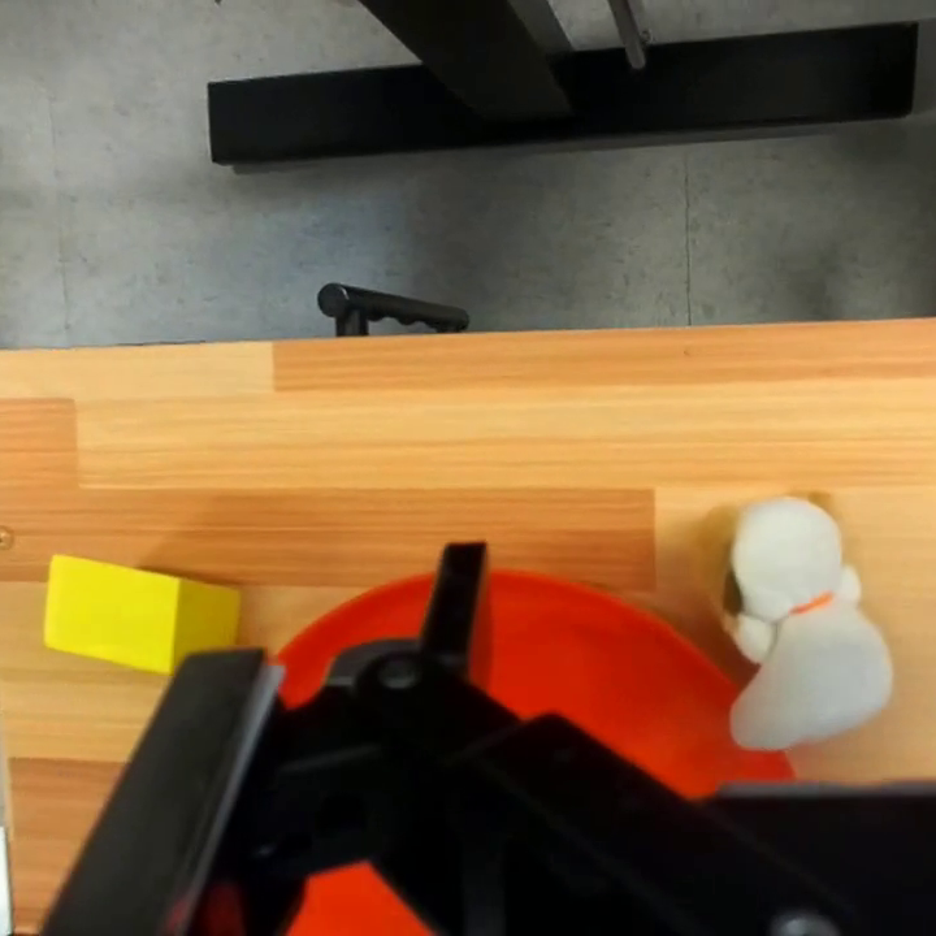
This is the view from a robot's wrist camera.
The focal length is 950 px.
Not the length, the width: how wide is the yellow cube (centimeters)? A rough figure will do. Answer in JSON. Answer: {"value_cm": 3}
